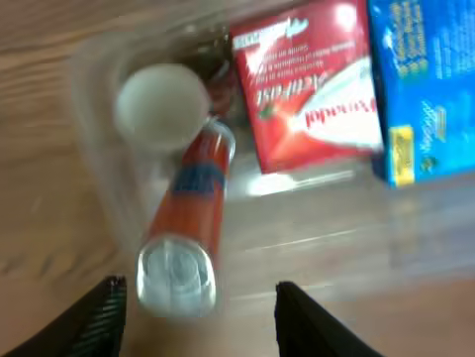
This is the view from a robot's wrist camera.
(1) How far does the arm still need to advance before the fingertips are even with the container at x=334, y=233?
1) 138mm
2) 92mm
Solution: 1
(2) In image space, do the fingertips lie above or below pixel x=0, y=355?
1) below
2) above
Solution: 2
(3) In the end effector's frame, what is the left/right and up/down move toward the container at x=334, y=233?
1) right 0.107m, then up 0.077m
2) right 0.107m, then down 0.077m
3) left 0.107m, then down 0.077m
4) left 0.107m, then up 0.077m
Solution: 2
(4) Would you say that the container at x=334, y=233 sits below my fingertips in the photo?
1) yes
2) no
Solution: 2
